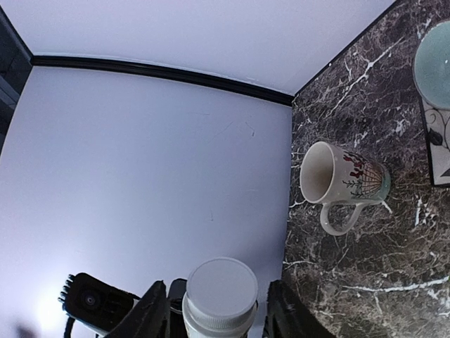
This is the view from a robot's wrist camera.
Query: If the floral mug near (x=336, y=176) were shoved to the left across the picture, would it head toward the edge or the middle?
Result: the middle
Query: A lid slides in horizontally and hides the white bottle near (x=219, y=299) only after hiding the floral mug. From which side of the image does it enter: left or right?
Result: right
